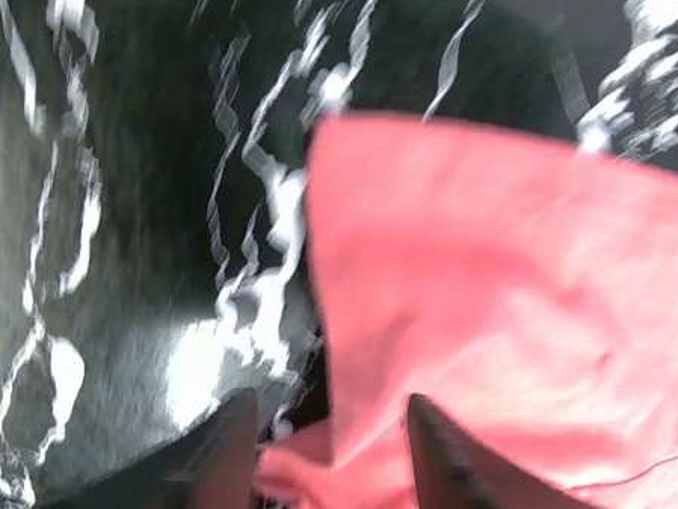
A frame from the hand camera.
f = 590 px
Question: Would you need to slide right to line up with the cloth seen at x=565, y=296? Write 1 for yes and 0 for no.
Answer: 1

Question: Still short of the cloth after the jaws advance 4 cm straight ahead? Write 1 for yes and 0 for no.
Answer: 1

